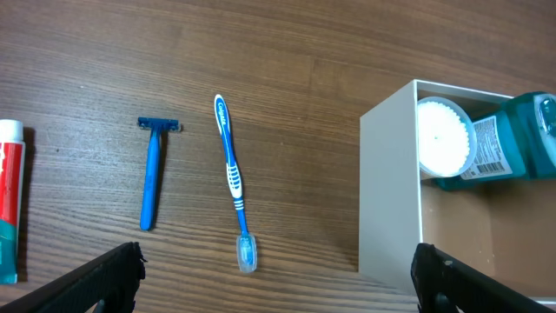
Prompt: Would a small leftward shift of the gripper, as seen by the wrist camera, take it toward or away from the red-and-white toothpaste tube?
[A] toward [B] away from
Response: A

Prompt: If I tell a helper to swap the bottle at column 516, row 130 with the red-and-white toothpaste tube, in which direction would they carry the bottle at column 516, row 130 across the image, right or left?
[A] right [B] left
Response: B

Prompt: Measuring the bottle at column 516, row 130's sideways offset from the gripper along the camera's right-to-left axis, is it negative or positive?
[A] negative [B] positive
Response: A

Prompt: Which half of the picture would contain the part of the box at column 489, row 223, right or left, after a flip that keeps the left and right edges where they are?
[A] left [B] right
Response: B

